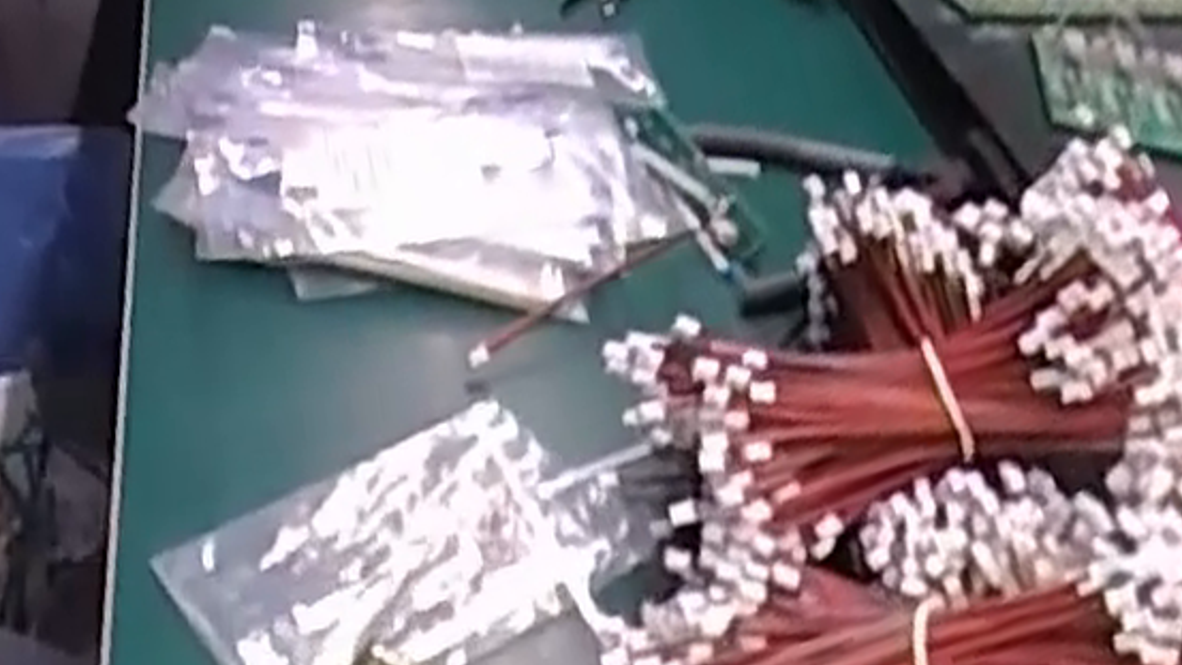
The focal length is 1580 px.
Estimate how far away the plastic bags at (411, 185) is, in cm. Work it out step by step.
Edge pixels: (155, 205), (688, 223)
Real span ≈ 22.5 cm
Apparent span = sqrt((688 - 155)^2 + (223 - 205)^2) = 533 px
Depth = focal length * real span / apparent span = 1580 * 22.5 / 533 = 66.7 cm
